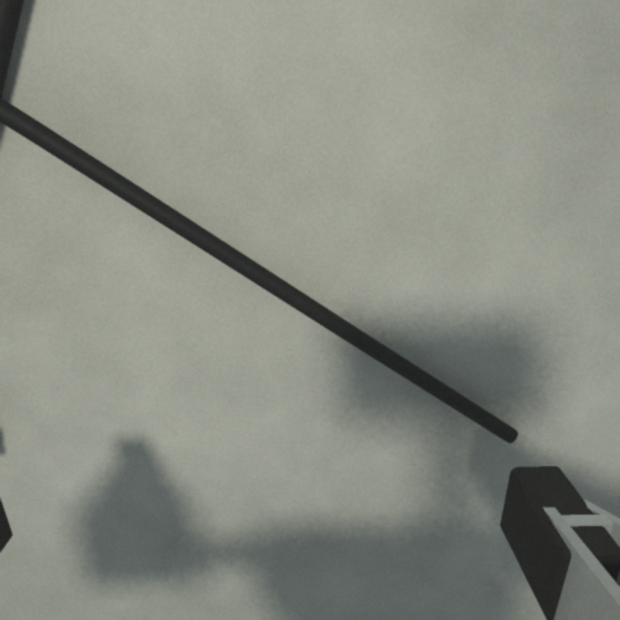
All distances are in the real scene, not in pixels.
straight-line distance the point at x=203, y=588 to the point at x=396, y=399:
101 mm
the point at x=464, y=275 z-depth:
128 mm
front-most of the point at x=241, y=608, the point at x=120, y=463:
the point at x=120, y=463
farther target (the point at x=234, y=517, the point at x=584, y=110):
the point at x=234, y=517
